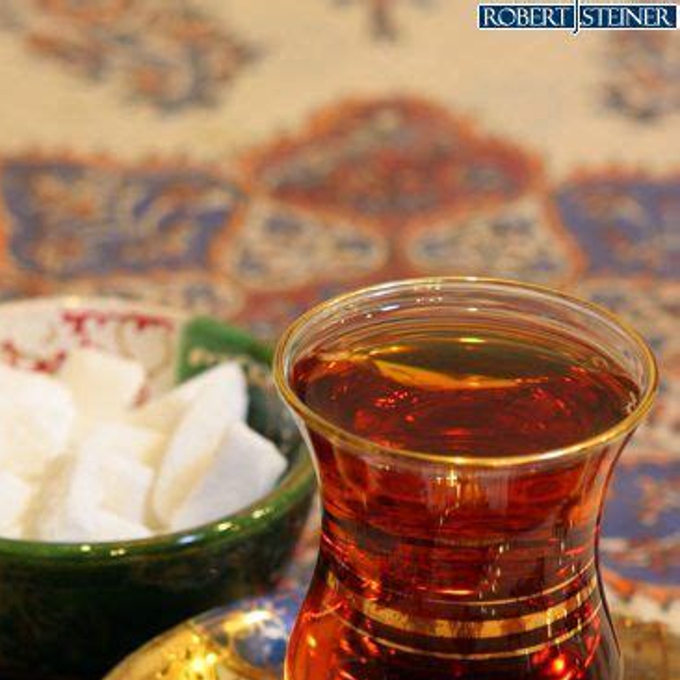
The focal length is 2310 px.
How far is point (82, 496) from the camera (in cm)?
40.2
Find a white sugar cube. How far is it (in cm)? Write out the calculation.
Location: (197, 435)
Edges: (155, 517), (236, 365)
Size in pixels = √((236 - 155)² + (517 - 365)²) = 172 px
Physical size ≈ 3.2 cm
Depth = focal length × physical size / size in pixels = 2310 × 3.2 / 172 = 43.0 cm
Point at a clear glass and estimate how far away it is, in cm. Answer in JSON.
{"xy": [450, 602], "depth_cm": 32.2}
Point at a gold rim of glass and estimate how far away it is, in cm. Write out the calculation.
Location: (444, 457)
Edges: (274, 365), (656, 383)
Size in pixels = √((656 - 274)² + (383 - 365)²) = 382 px
Physical size ≈ 5.4 cm
Depth = focal length × physical size / size in pixels = 2310 × 5.4 / 382 = 32.7 cm
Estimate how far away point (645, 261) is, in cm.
57.7
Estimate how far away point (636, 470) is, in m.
0.479
